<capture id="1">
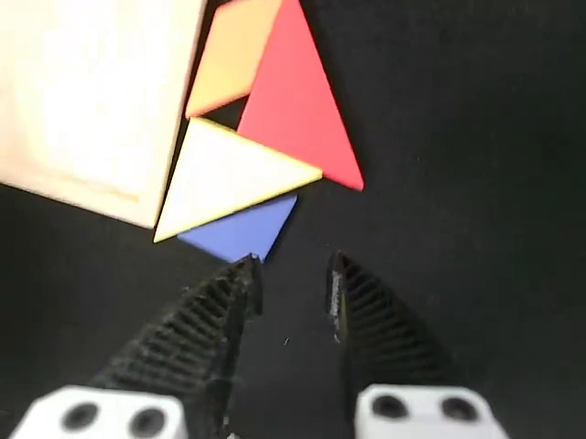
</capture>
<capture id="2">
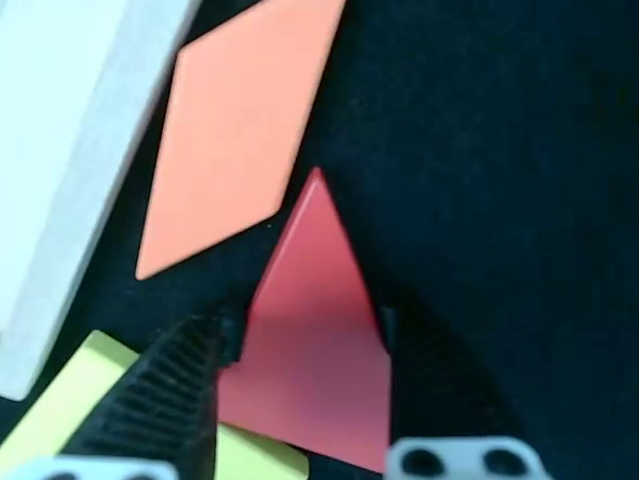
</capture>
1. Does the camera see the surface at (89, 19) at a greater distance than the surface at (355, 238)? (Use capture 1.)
No.
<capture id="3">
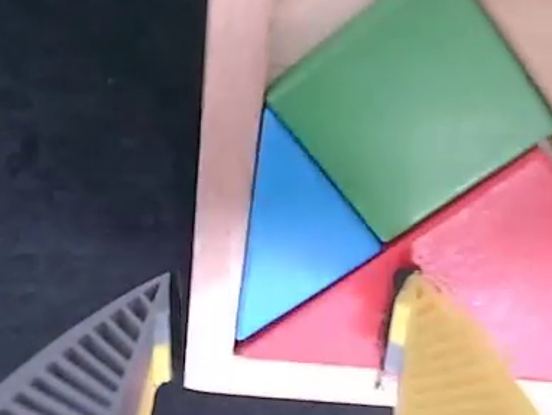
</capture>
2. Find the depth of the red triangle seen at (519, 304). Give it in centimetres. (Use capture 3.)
12.7 cm.
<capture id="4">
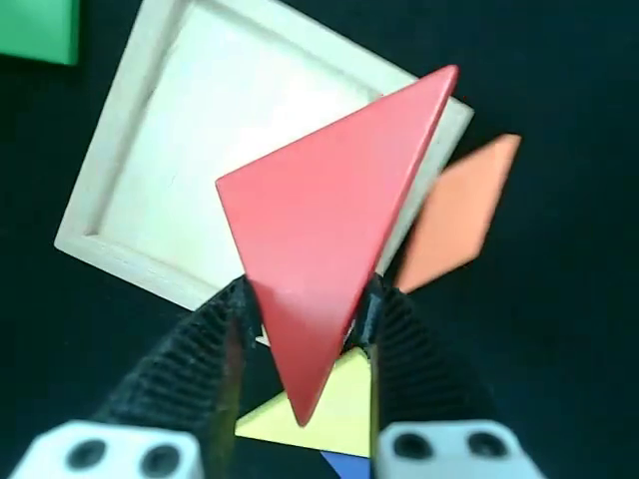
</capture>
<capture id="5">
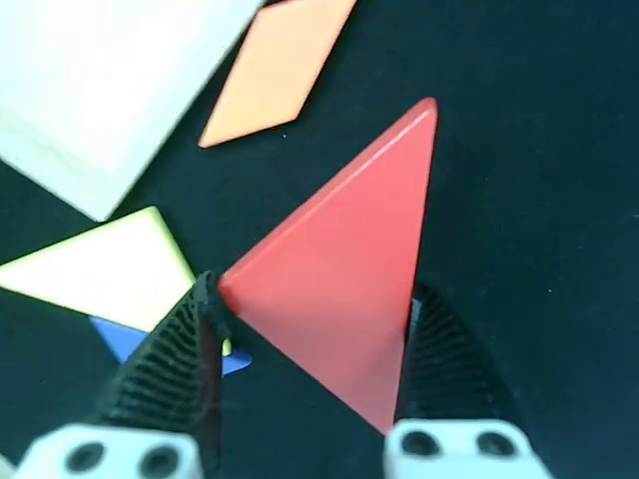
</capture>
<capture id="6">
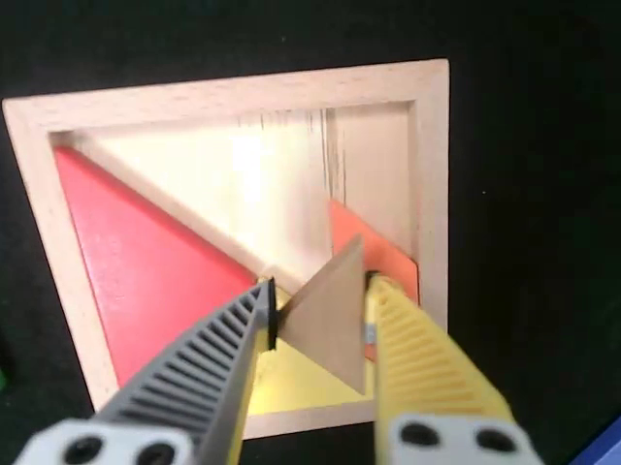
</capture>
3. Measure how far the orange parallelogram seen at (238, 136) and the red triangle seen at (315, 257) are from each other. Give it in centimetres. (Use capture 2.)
3.2 cm.
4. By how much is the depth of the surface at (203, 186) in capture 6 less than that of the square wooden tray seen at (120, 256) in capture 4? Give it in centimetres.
5.0 cm.
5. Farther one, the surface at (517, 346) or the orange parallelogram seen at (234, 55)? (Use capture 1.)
The surface at (517, 346).
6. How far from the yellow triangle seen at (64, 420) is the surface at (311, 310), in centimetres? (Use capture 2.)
7.0 cm.
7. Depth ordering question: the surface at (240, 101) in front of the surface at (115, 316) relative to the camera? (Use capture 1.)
Yes.
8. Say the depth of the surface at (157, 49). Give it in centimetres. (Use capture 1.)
19.3 cm.
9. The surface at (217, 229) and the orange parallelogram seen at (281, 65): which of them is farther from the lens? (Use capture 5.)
The surface at (217, 229).
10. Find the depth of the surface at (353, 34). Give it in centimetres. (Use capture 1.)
19.1 cm.
